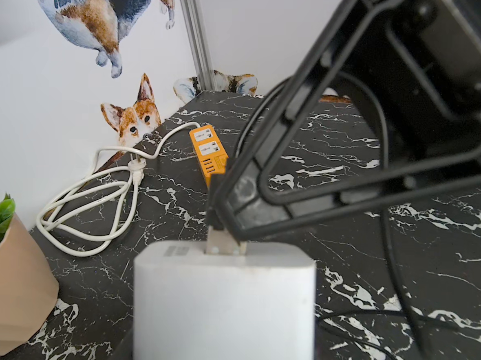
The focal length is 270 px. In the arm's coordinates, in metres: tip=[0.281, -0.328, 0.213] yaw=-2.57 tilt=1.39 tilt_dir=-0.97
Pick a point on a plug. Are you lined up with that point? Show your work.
Plug: at (219, 241)
Spot straight below the gripper: (223, 336)
Error right in the picture ≈ 0.006 m
Error up in the picture ≈ 0.007 m
Picture right, in the arm's axes = (cos(yaw), sin(yaw)) = (cos(-2.57), sin(-2.57)) = (-0.841, -0.541)
Picture up, in the arm's axes = (-sin(yaw), cos(yaw)) = (0.541, -0.841)
Move = error right × picture right + error up × picture up = 0.006 × (-0.841, -0.541) + 0.007 × (0.541, -0.841) = (-0.001, -0.009) m
Goal = tip + move = (0.281, -0.328) + (-0.001, -0.009) = (0.280, -0.337) m
Length of the move = √((-0.001)² + (-0.009)²) = 0.009 m
Lined up (within 0.02 m)? 0.009 < 0.02, so yes
